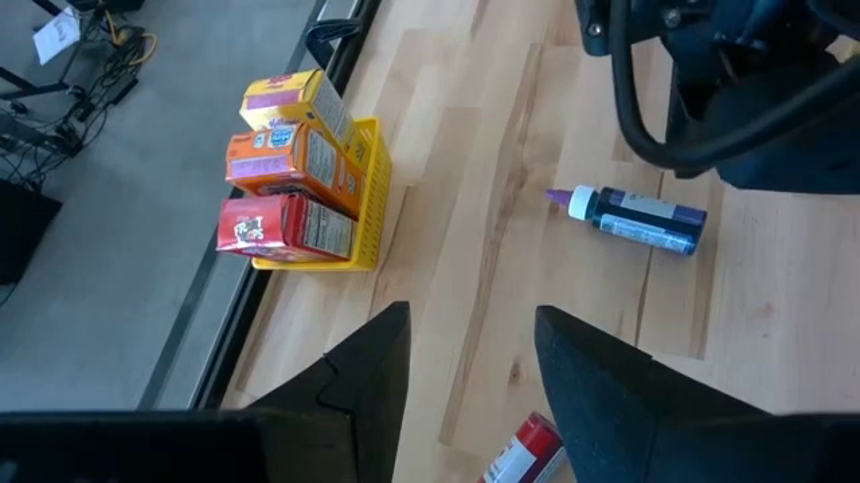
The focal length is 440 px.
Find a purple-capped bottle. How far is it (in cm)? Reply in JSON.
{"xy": [652, 222], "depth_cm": 31.9}
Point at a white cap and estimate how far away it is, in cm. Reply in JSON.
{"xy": [578, 207], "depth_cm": 34.9}
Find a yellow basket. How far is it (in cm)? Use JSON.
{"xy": [371, 215], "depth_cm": 40.6}
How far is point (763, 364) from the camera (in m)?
0.292
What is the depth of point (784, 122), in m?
0.136
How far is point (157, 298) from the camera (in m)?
1.753
